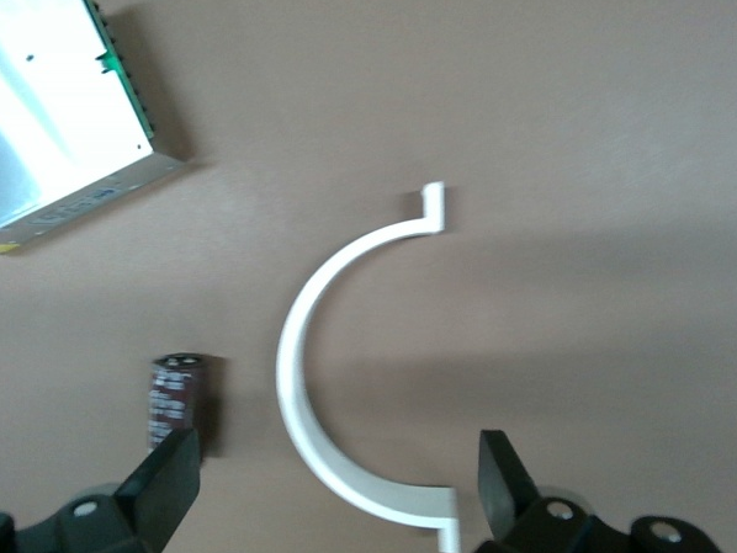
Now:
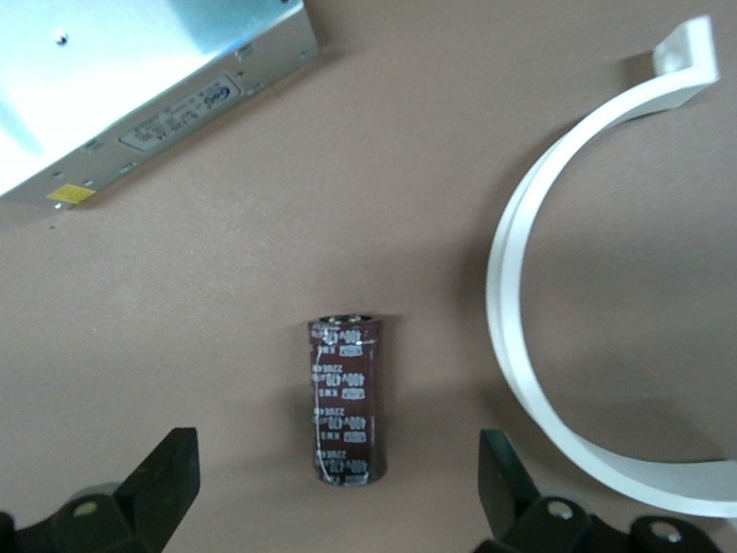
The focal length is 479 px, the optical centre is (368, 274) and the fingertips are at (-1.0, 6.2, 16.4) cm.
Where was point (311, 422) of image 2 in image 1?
[147, 429]
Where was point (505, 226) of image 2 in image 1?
[292, 311]
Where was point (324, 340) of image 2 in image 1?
[158, 376]
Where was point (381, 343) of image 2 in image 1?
[206, 379]
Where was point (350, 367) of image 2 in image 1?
[175, 396]
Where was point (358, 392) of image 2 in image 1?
[178, 413]
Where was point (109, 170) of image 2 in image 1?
[27, 234]
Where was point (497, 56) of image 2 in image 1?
[312, 179]
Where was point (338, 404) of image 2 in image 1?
[164, 420]
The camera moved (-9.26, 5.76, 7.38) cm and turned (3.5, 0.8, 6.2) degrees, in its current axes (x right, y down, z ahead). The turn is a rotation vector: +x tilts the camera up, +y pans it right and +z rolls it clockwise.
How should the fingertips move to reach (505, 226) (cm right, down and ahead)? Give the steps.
Match in image 1: (292, 311)
Lens distortion: small
Corrected for the turn = (292, 311) rotated by (-3.5, -0.8, -6.2) degrees = (291, 349)
Disparity in x = 291 − 505 = -214 px
Pixels from centre = 291 − 368 = -77 px
Depth = (focal length × move right − pixels from centre × move ahead) / disparity = (479 × (-9.26) − (-77) × 7.38) / (-214) = (-4435.54 − (-568.26)) / (-214) = -3867.28 / (-214) = 18.1 cm
Right of the camera = (x − centre x) × depth / focal length = (505 − 368) × 18.1 / 479 = 5.2 cm
Down from the camera = (y − centre y) × depth / focal length = (226 − 274) × 18.1 / 479 = -1.8 cm
From the fingertips = (right, down, depth) − fingertips = (5.2, -1.8, 18.1) − (-1.0, 6.2, 16.4) = (6.2, -8.0, 1.7) cm
Between the fingers? no
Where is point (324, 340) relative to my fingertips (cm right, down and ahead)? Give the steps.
Match in image 1: (158, 376)
Lens distortion: small
Corrected for the turn = (158, 376) rotated by (-3.5, -0.8, -6.2) degrees = (161, 431)
Disparity in x = 161 − 324 = -163 px
Pixels from centre = 161 − 368 = -207 px
Depth = (focal length × move right − pixels from centre × move ahead) / disparity = (479 × (-9.26) − (-207) × 7.38) / (-163) = (-4435.54 − (-1527.66)) / (-163) = -2907.88 / (-163) = 17.8 cm
Right of the camera = (x − centre x) × depth / focal length = (324 − 368) × 17.8 / 479 = -1.6 cm
Down from the camera = (y − centre y) × depth / focal length = (340 − 274) × 17.8 / 479 = 2.5 cm
From the fingertips = (right, down, depth) − fingertips = (-1.6, 2.5, 17.8) − (-1.0, 6.2, 16.4) = (-0.6, -3.7, 1.4) cm
Between the fingers? no
